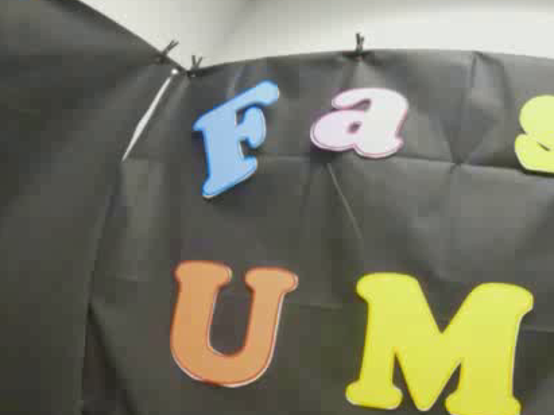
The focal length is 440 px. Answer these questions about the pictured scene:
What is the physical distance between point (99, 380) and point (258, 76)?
1096 mm

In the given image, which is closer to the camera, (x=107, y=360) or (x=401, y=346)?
(x=401, y=346)

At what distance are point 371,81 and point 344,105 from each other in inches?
4.67

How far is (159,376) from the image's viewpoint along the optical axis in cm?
98.8

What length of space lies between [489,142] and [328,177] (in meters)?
0.391

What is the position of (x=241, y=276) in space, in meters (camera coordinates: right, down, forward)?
(-0.084, 0.180, 1.024)

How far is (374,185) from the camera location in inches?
38.83

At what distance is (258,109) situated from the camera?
128.4cm

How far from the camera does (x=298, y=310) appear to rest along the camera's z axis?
0.922 m

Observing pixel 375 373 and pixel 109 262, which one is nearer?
pixel 375 373

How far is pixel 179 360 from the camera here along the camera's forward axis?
3.250 feet

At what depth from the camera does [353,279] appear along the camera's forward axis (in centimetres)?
90.2

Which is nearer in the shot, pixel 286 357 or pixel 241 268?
pixel 286 357

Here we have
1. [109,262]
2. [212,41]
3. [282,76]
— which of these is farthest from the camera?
[212,41]

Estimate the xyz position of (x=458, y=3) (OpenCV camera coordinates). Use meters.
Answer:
(0.519, -0.893, 1.330)

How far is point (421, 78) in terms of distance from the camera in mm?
1108

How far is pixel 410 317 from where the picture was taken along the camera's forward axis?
2.654 ft

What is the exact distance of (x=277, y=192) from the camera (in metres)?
1.101

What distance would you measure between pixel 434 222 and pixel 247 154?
572 millimetres

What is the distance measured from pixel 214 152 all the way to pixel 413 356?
842 mm

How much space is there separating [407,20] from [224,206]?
0.927 meters

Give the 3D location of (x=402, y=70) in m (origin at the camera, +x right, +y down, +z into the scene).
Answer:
(0.303, -0.455, 1.151)

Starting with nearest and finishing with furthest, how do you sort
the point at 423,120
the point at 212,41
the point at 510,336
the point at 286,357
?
1. the point at 510,336
2. the point at 286,357
3. the point at 423,120
4. the point at 212,41
